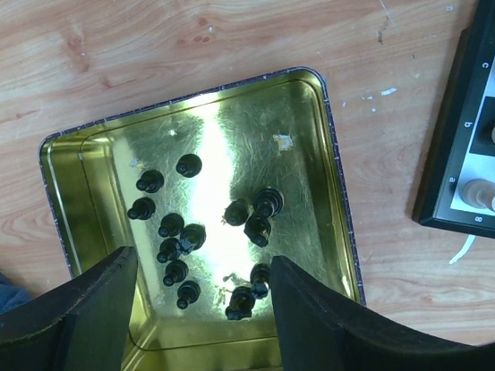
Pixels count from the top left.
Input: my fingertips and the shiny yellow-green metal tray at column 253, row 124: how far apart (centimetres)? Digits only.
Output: 13.0
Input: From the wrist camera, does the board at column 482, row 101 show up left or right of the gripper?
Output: right
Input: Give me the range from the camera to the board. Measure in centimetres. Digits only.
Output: 21.0
